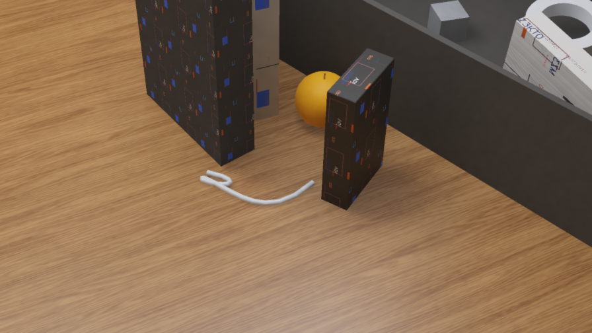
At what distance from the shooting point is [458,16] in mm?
1333

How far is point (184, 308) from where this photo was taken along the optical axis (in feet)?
3.33

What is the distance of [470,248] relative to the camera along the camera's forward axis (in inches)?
42.62

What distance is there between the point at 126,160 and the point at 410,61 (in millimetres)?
380

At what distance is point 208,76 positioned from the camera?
1084mm

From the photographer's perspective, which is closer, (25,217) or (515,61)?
(25,217)

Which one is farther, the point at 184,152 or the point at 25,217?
the point at 184,152

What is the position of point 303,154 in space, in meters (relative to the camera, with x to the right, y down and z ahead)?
(0.010, -0.015, 1.189)

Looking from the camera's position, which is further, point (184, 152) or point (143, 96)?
point (143, 96)

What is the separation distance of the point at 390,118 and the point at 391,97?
1.40 inches

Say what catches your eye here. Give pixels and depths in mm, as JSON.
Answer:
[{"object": "block", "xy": [448, 20], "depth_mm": 1327}, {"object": "box", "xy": [356, 127], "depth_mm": 1033}]

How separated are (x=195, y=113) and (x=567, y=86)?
459 millimetres

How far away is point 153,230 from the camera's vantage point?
109.3 cm

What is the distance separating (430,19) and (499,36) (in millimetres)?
107

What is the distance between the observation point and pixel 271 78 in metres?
1.19

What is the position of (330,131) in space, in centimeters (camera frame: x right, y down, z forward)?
(3.9, -3.9, 105.0)

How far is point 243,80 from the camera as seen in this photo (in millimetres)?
1101

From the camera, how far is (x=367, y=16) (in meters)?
1.15
